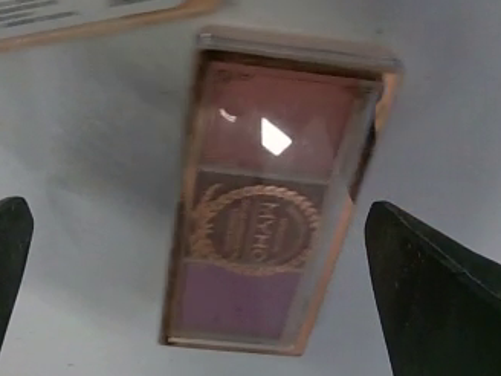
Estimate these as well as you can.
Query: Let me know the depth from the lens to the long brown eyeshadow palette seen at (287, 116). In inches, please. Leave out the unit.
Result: 5.5
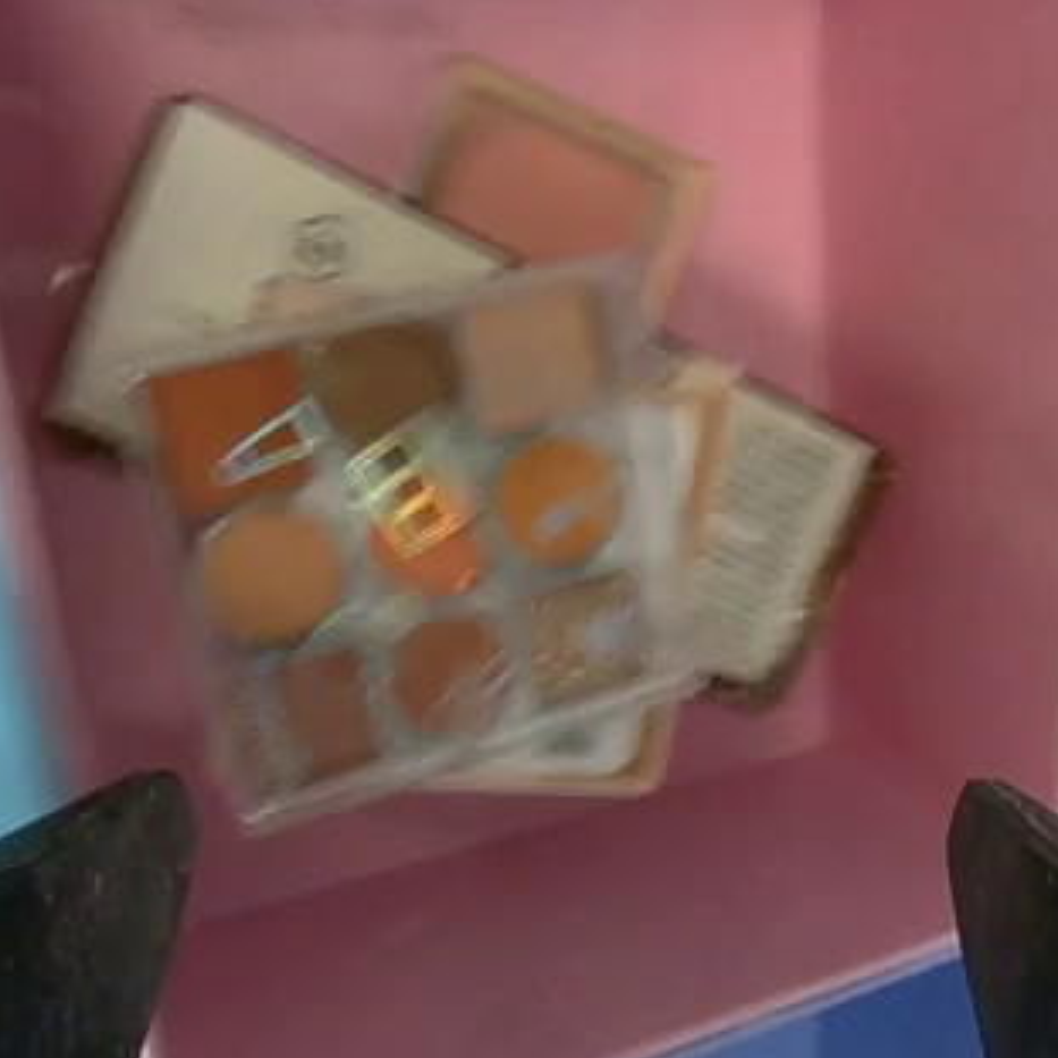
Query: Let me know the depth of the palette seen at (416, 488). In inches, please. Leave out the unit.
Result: 6.9
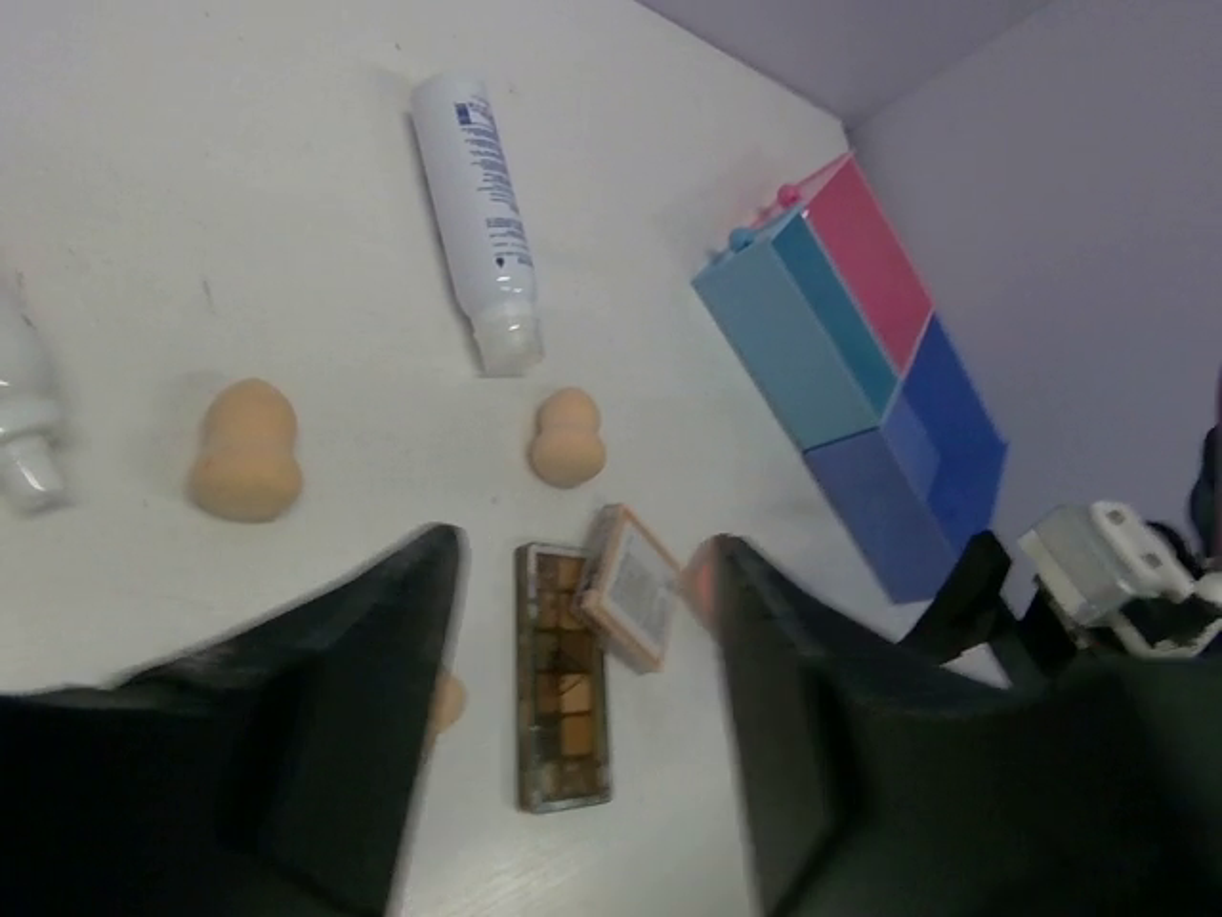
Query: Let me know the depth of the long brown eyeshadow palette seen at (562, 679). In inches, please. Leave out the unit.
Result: 15.0
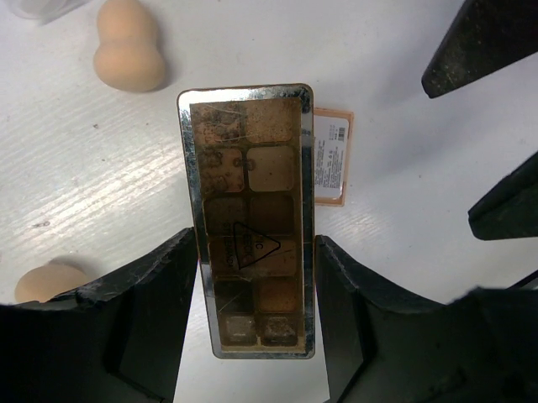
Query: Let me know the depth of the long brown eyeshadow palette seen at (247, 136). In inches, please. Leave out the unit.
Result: 5.2
